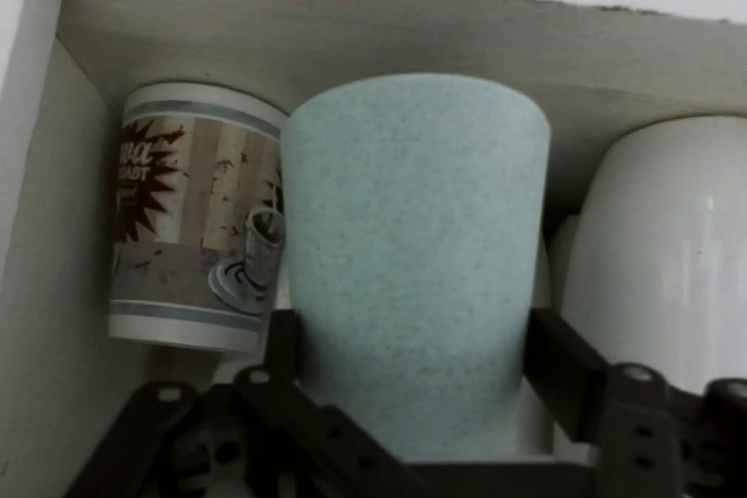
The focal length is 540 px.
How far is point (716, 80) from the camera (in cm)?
19.2
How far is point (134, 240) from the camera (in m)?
0.24
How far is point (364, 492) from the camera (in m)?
0.08
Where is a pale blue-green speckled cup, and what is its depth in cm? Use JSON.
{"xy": [415, 222], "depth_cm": 14.0}
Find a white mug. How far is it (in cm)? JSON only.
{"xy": [687, 251], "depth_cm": 20.7}
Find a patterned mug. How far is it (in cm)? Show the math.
Location: (189, 214)
Edges: (191, 347), (208, 84)
Apparent size = √((208 − 191)² + (347 − 84)²) = 264 px
Actual size ≈ 11.3 cm
Distance = focal length × actual size ÷ apparent size = 540 × 11.3 ÷ 264 = 23.1 cm
